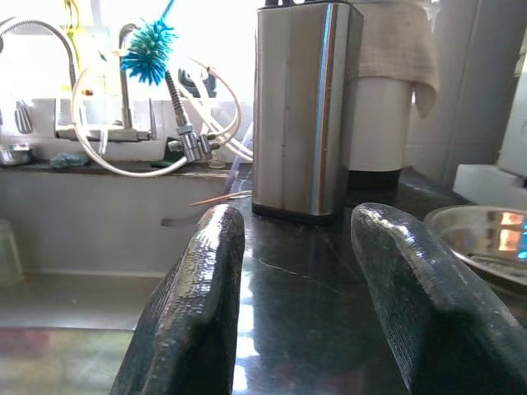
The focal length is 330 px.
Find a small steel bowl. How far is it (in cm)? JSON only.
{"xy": [13, 154], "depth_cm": 63.8}
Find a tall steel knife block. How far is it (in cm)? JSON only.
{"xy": [308, 41], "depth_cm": 35.1}
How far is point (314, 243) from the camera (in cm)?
35.1
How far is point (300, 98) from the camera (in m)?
0.367
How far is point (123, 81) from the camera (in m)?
0.597
